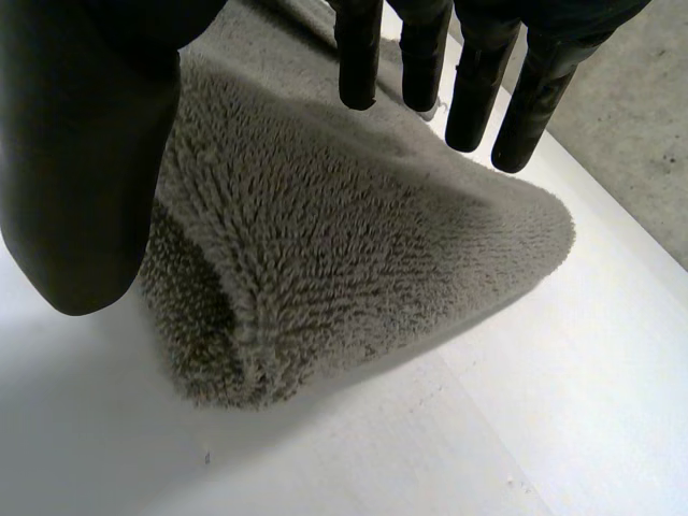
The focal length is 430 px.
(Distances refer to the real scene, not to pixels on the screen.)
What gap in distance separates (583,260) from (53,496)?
36.4 cm

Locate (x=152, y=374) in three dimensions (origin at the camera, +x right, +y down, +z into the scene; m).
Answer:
(-0.047, 0.030, 0.106)

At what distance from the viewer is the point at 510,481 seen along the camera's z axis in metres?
0.150

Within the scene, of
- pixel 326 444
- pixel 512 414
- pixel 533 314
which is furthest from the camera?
pixel 533 314

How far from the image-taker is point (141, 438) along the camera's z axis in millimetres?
97

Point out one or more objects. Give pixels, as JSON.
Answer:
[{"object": "towel", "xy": [355, 247]}]

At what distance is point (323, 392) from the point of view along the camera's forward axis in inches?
5.09

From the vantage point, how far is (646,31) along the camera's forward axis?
0.533 meters

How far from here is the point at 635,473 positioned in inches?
7.72

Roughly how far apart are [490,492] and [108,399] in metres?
0.123

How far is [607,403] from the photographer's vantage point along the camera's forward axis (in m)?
0.221

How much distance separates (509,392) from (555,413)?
3.0 centimetres

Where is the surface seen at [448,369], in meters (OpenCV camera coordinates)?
(0.043, 0.046, 0.168)

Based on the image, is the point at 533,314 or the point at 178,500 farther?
the point at 533,314

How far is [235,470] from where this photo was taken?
0.337 feet

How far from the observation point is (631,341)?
289 millimetres

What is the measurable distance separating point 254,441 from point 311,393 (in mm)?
23

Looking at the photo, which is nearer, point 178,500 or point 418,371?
point 178,500
